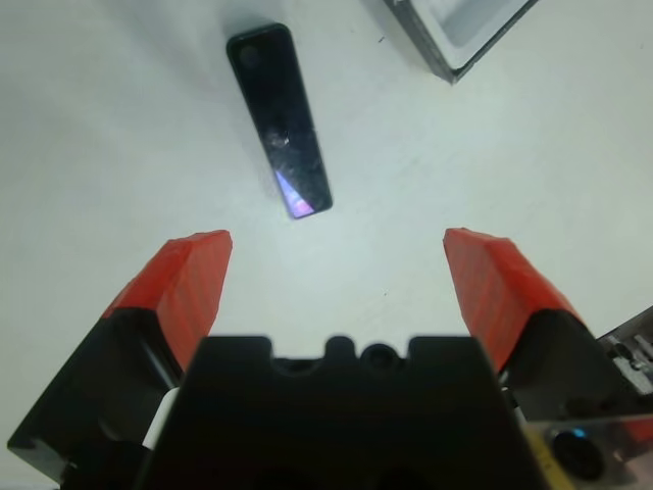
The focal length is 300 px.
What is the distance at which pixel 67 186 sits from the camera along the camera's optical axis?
0.150 m

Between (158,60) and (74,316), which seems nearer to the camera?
(158,60)

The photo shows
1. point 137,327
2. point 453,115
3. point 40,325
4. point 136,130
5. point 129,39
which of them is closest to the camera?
point 137,327

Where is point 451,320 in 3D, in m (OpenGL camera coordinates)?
(0.125, -0.061, -0.330)

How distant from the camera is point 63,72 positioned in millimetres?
121

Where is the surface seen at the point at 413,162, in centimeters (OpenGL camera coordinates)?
(4.8, 6.3, -19.0)

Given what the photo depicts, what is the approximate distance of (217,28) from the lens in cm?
12.5

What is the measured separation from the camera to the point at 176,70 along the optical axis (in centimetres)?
13.1

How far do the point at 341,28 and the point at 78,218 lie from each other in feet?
0.541

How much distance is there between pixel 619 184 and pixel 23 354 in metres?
0.483

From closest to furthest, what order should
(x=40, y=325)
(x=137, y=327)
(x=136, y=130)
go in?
(x=137, y=327), (x=136, y=130), (x=40, y=325)

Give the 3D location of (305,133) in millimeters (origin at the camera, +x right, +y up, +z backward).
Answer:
(-15, 64, -149)

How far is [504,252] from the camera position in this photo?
3.63 inches

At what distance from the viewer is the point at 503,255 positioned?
90mm

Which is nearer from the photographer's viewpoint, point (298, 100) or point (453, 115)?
point (298, 100)

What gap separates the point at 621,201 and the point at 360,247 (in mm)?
244

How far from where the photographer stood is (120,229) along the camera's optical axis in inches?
6.75

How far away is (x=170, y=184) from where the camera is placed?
0.532ft

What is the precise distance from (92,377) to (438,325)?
316 millimetres

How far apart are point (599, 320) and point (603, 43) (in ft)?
1.326

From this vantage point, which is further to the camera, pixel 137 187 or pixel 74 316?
pixel 74 316

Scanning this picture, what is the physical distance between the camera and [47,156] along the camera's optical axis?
139mm
